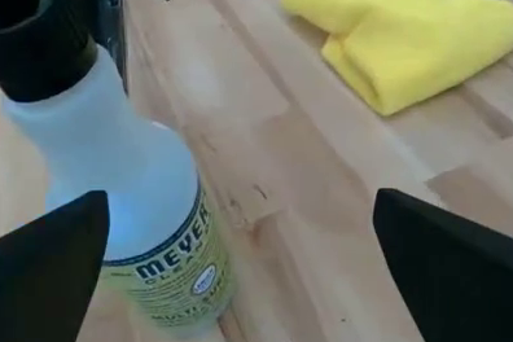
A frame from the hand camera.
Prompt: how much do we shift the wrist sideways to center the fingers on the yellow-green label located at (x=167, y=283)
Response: Roughly 3.1 cm to the left.

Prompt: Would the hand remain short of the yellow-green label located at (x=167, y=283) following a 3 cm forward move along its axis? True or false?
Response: true

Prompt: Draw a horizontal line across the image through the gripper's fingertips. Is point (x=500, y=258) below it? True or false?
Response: True.

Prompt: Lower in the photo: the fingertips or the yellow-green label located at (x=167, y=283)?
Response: The yellow-green label located at (x=167, y=283) is lower in the photo.

